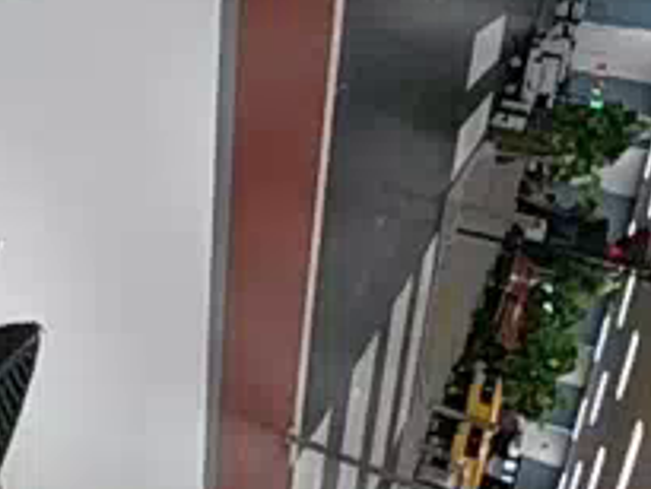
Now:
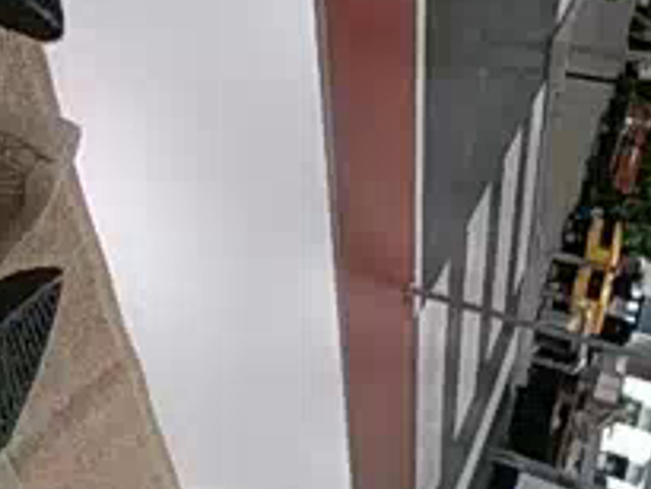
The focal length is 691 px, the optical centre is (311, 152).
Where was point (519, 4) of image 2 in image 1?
[417, 159]
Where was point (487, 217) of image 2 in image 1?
[372, 364]
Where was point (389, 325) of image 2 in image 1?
[262, 475]
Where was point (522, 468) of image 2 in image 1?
out of view
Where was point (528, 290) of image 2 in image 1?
[408, 443]
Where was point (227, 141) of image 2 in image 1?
[121, 305]
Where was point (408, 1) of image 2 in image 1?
[313, 147]
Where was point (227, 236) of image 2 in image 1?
[108, 393]
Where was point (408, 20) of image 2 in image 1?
[311, 165]
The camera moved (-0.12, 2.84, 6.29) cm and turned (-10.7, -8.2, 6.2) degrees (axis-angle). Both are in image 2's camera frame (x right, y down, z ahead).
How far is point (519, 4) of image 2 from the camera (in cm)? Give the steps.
In image 1: (417, 159)
Lens distortion: small
Without the rotation = (417, 159) rotated by (10.7, 8.2, -6.2) degrees = (517, 9)
Shift in y = 9 - 4 = 5 px, too small to triangulate
Estimated depth ≈ 486.8 cm
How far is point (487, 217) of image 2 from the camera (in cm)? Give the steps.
In image 1: (372, 364)
Lens distortion: small
Without the rotation = (372, 364) rotated by (10.7, 8.2, -6.2) degrees = (485, 220)
Shift in y = 220 - 217 = 3 px, too small to triangulate
Estimated depth ≈ 518.1 cm
